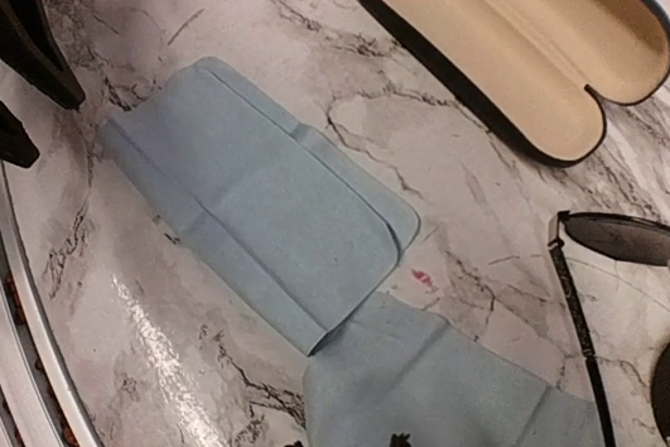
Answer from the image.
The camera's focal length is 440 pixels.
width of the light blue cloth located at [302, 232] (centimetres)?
I'd say 7.2 cm.
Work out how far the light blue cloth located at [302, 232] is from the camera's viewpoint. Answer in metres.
The camera is 0.169 m from the light blue cloth located at [302, 232].
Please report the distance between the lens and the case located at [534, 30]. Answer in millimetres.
The depth is 183 mm.
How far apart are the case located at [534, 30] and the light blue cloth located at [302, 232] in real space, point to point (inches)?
That's roughly 5.9 in.
